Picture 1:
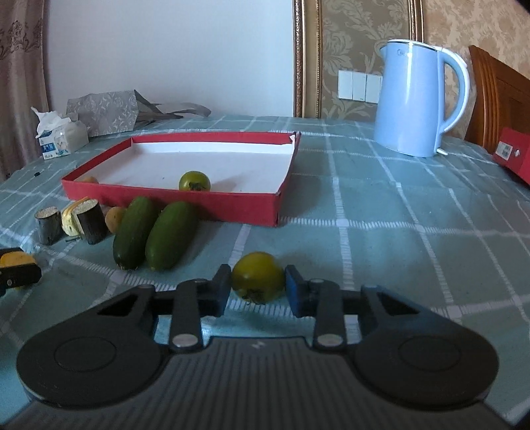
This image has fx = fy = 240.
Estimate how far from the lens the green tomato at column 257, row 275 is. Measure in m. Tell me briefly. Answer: 0.125 metres.
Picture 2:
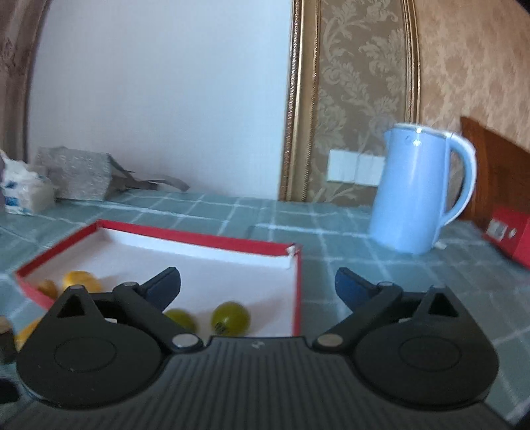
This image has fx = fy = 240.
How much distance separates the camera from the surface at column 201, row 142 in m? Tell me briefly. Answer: Roughly 0.761 metres from the viewpoint.
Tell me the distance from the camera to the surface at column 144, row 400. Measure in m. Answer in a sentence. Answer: I'd say 0.033 metres.
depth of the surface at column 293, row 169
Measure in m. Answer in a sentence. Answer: I'd say 0.669 metres.
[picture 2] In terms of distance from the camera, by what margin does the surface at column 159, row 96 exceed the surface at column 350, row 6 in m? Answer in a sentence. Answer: The surface at column 159, row 96 sits 0.205 metres further back.
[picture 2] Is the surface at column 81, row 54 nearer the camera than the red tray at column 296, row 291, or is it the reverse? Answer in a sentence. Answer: The red tray at column 296, row 291 is nearer.
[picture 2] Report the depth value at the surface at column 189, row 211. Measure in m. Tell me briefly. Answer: About 0.506 metres from the camera.
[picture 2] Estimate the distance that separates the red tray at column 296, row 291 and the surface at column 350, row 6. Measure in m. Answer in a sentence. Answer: My estimate is 0.790 metres.
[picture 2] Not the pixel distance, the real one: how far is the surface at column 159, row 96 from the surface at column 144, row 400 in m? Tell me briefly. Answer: Straight line: 0.863 metres.
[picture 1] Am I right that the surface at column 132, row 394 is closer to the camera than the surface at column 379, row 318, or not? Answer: yep
